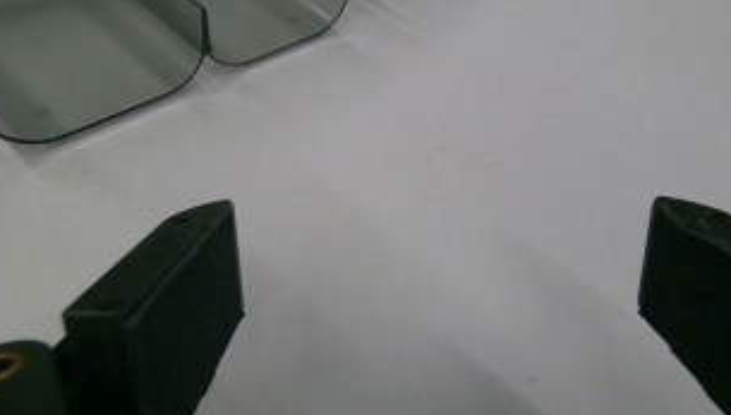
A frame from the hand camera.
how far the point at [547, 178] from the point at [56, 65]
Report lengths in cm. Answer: 14.0
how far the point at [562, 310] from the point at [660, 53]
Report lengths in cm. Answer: 15.8
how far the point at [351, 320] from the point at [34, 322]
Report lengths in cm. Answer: 6.7
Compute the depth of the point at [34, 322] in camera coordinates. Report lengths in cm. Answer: 11.4
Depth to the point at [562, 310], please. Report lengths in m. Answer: 0.134
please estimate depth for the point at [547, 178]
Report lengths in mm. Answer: 164
